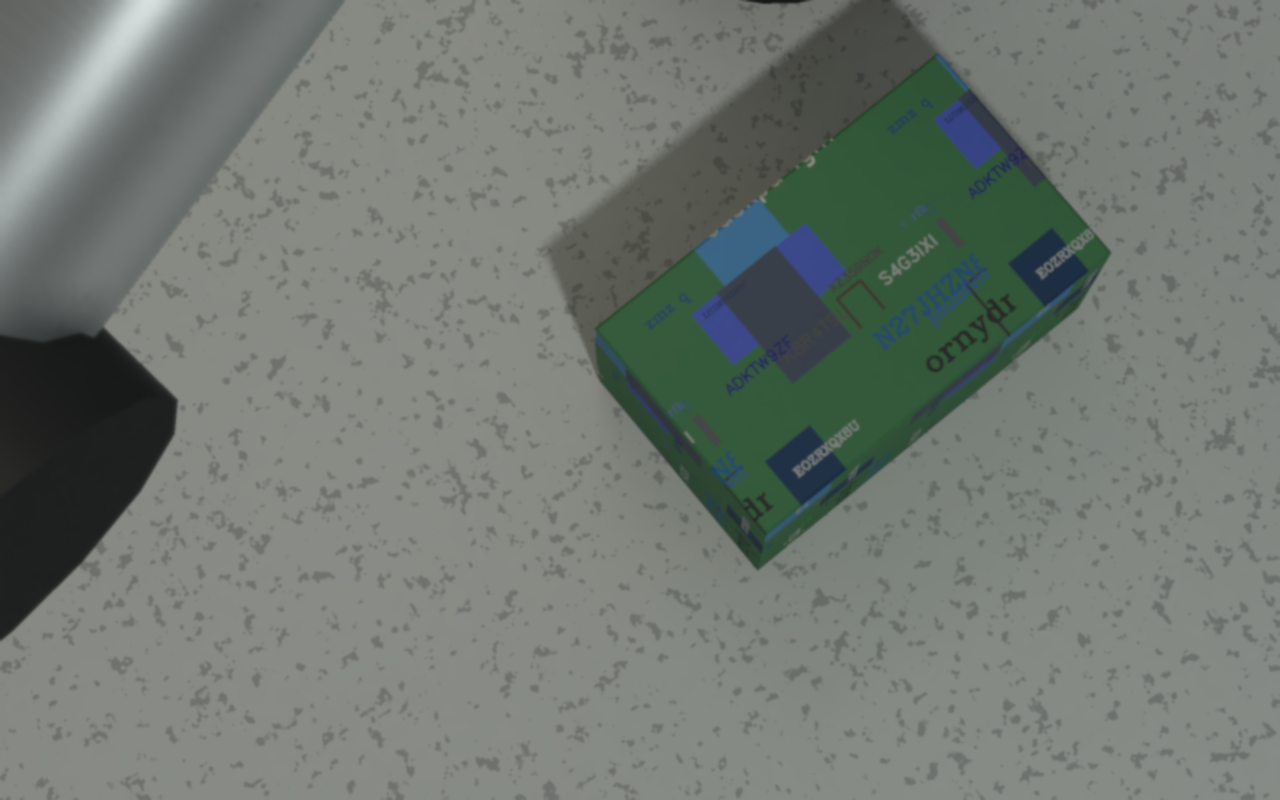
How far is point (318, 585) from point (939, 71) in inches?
8.81

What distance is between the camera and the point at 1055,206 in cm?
88.7

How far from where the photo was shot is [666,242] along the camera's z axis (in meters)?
0.960

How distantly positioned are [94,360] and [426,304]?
0.364m

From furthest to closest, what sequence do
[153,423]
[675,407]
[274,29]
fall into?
[675,407]
[153,423]
[274,29]

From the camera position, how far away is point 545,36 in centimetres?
97.1

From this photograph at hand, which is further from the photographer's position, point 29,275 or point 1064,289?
point 1064,289

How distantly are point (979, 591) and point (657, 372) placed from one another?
0.411 feet

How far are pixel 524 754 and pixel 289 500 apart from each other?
0.097 metres

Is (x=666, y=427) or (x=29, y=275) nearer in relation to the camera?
(x=29, y=275)

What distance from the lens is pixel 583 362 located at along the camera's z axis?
95.4 cm

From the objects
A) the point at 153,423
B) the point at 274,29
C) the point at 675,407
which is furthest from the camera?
the point at 675,407

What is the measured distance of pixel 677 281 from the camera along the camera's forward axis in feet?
2.899

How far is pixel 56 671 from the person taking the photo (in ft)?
3.081

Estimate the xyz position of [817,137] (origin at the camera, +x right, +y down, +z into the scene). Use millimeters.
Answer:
(51, -75, 965)

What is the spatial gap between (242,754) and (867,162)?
238 millimetres

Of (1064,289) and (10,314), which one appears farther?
(1064,289)

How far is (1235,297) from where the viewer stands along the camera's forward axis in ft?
3.138

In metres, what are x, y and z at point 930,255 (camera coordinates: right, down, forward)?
(0.076, -0.038, 0.885)

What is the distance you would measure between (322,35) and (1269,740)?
0.333 meters

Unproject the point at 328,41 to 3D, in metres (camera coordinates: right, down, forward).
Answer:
(-0.089, -0.103, 0.971)

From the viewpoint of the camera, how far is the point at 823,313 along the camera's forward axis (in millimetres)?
882

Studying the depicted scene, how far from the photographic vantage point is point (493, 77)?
969 mm
